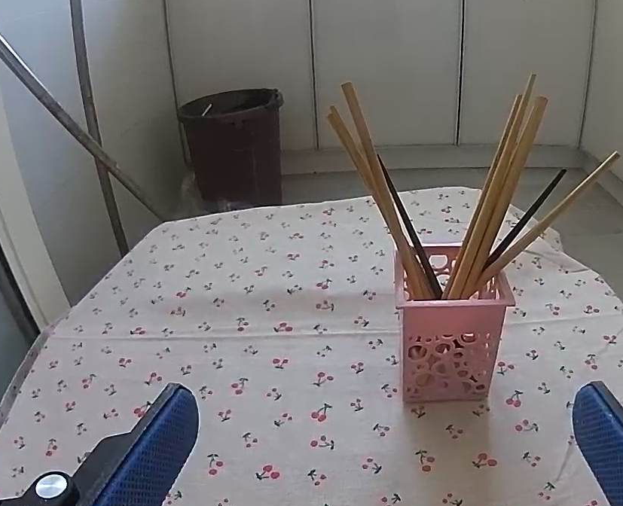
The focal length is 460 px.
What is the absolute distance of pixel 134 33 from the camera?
3.141ft

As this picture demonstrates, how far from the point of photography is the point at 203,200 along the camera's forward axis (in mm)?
1095

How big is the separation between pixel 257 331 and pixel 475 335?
21.0cm

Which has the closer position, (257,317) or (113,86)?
(257,317)

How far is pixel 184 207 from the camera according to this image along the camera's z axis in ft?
3.654

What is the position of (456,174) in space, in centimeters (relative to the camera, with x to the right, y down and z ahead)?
(42.1, -23.4, 130.9)

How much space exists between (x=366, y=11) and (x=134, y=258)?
89.8 centimetres

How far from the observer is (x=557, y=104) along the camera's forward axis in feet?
3.891

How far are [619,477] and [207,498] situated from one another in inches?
11.23

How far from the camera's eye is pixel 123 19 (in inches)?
35.36

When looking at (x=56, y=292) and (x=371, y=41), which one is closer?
(x=56, y=292)

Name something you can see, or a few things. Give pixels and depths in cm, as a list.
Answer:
- pink perforated plastic basket (453, 345): 30.4 cm
- small counter (102, 371): 40.0 cm
- cream cloth (312, 492): 28.5 cm

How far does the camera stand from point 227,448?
322mm

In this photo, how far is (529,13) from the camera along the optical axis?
105.2 centimetres

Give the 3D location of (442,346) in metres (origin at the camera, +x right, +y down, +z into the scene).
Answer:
(0.089, 0.065, 0.307)

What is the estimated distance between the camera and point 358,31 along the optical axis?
1.127m

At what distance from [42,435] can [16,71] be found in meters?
0.440

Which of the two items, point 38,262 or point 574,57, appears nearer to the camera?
point 38,262
